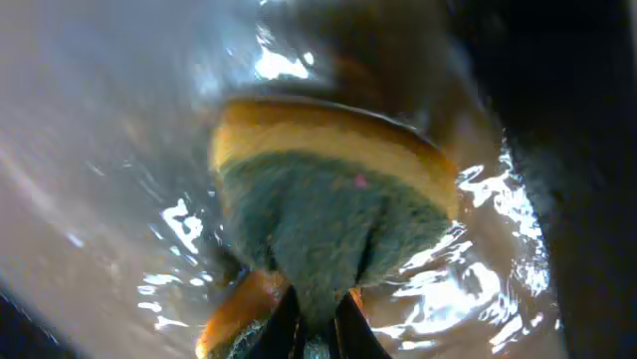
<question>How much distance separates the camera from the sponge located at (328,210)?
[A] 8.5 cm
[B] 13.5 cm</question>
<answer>A</answer>
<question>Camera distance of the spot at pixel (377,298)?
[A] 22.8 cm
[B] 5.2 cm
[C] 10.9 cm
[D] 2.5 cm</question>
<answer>C</answer>
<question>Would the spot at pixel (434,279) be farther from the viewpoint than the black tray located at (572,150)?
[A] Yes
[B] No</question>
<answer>A</answer>
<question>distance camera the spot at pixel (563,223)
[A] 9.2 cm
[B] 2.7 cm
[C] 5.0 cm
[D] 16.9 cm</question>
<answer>A</answer>
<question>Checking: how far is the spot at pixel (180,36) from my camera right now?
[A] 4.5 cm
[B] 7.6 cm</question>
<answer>B</answer>
